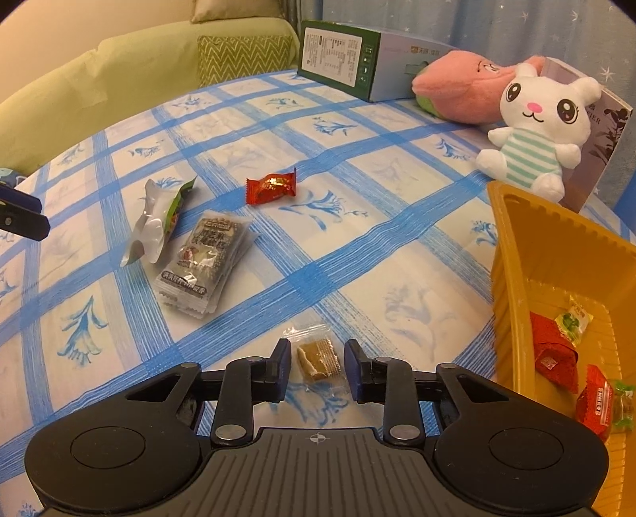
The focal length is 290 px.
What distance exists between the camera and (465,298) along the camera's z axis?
203 mm

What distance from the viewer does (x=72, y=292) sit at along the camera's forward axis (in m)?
0.187

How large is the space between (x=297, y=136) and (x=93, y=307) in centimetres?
28.7

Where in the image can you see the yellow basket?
[512, 302]

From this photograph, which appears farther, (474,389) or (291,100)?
(291,100)

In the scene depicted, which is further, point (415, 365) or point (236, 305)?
point (236, 305)

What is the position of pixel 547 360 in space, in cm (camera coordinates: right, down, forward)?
(15.7, 5.7, 15.2)

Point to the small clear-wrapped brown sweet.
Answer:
[318,356]

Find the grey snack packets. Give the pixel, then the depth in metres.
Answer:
[204, 264], 0.186 metres

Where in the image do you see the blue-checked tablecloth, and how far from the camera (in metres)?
(318, 274), 0.211 metres

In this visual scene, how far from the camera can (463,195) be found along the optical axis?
27.9 centimetres

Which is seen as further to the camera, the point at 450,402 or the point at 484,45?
the point at 484,45

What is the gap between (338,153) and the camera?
0.311 m

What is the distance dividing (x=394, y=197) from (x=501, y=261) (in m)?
0.126

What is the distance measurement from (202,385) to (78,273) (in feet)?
0.695

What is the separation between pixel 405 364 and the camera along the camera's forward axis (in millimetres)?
90

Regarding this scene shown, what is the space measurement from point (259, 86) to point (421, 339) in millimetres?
503

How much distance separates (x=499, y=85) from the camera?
0.308m

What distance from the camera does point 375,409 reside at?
0.510 ft

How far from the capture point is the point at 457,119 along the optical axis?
0.397 m

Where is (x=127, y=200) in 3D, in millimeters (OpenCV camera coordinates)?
(-196, -77, 257)

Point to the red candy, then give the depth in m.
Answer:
[272, 185], 0.247 m
